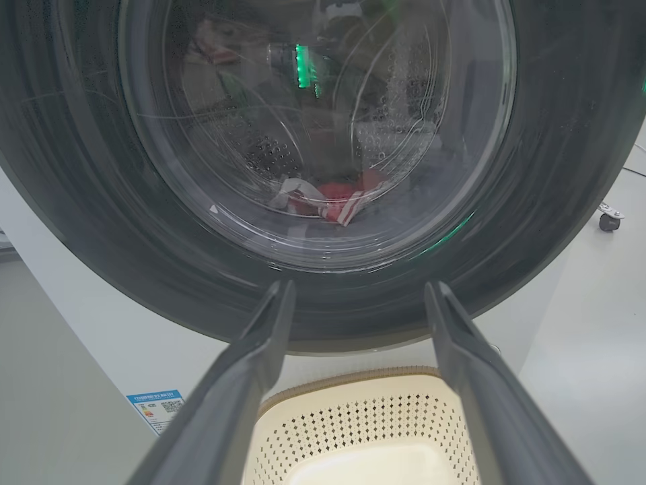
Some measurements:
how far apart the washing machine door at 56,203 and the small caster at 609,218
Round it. approximately 1.25 metres
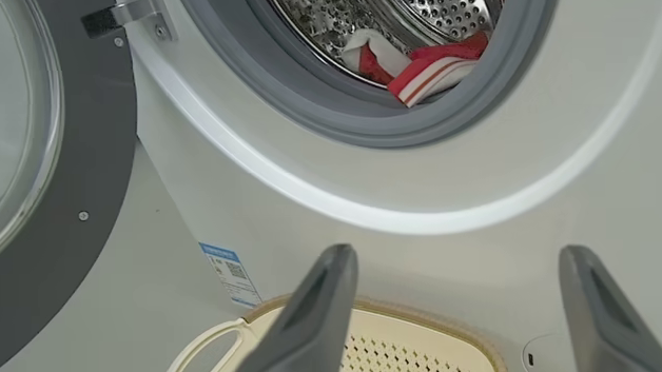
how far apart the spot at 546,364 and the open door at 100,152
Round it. approximately 0.45 metres
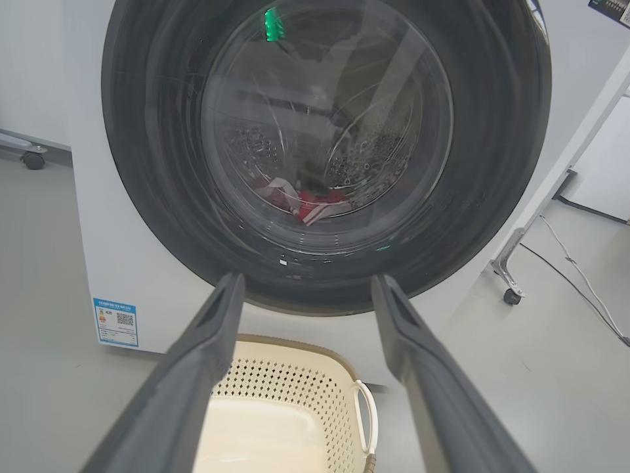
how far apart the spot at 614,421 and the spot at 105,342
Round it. approximately 1.23 metres
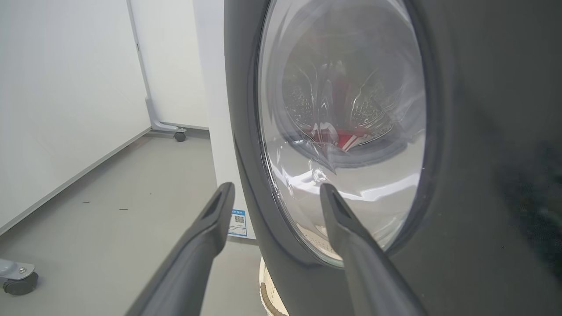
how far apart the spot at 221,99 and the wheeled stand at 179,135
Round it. approximately 0.96 metres
